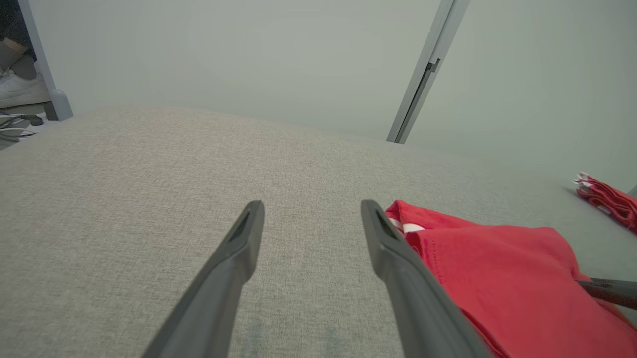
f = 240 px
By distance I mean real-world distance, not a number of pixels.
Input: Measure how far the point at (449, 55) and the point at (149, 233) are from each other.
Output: 776 millimetres
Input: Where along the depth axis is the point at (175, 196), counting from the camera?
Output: 224 millimetres
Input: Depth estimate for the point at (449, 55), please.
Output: 646 millimetres
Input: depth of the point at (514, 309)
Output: 165 millimetres
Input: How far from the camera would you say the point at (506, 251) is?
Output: 197 millimetres
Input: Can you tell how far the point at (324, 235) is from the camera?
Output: 220 millimetres
